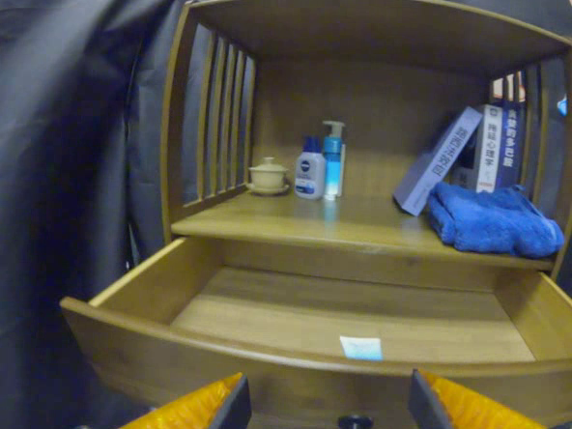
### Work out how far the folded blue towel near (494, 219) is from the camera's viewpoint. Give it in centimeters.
About 32.4 centimeters

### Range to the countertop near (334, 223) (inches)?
About 17.9 inches

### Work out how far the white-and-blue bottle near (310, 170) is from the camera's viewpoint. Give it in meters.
About 0.612 meters

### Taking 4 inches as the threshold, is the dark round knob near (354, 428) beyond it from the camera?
Yes

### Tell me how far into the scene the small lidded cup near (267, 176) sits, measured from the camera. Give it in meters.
About 0.631 meters

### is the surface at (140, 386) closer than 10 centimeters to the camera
No

